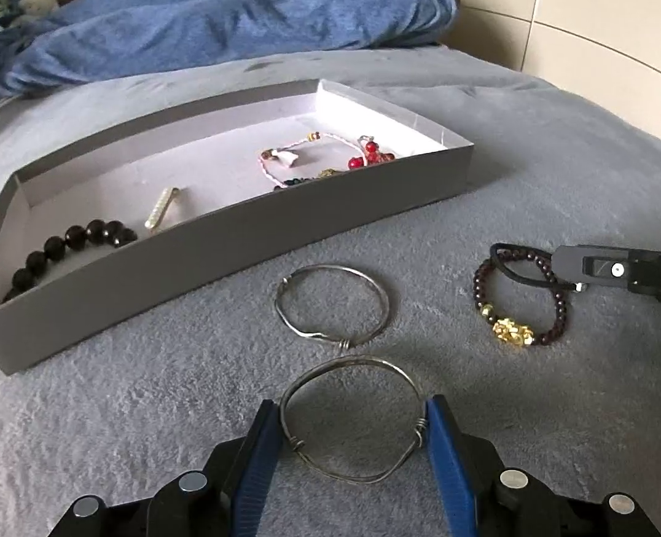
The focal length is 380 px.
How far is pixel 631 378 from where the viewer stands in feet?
0.412

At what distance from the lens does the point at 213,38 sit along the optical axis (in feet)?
2.550

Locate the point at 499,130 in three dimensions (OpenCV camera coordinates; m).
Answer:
(0.181, -0.157, 0.369)

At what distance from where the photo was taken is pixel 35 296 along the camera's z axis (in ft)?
0.374

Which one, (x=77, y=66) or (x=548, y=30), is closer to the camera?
(x=77, y=66)

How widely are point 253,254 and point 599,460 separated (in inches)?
6.64

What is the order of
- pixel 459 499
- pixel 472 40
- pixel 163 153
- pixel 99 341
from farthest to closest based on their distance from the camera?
pixel 472 40
pixel 163 153
pixel 99 341
pixel 459 499

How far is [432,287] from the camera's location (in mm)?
168

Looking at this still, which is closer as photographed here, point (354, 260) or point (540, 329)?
point (540, 329)

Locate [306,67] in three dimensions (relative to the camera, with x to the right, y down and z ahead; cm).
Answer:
(-4.6, -34.8, 58.6)

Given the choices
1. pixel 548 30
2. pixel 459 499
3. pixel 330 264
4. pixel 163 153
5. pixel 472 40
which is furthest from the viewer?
pixel 472 40

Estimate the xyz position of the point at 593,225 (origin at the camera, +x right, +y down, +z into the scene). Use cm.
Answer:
(18.9, -3.7, 22.7)

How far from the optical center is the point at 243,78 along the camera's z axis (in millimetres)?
514

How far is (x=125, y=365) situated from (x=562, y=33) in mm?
1609

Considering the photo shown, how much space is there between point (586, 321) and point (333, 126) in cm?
25.7

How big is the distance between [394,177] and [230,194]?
0.102 m

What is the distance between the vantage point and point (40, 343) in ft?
0.409

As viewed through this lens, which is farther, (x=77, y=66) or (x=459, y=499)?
(x=77, y=66)

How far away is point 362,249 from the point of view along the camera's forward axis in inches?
7.43

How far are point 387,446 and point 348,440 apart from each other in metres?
0.013

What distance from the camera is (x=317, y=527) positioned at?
0.089 metres

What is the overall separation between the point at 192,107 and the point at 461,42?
5.724ft

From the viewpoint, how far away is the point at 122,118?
1.306 feet
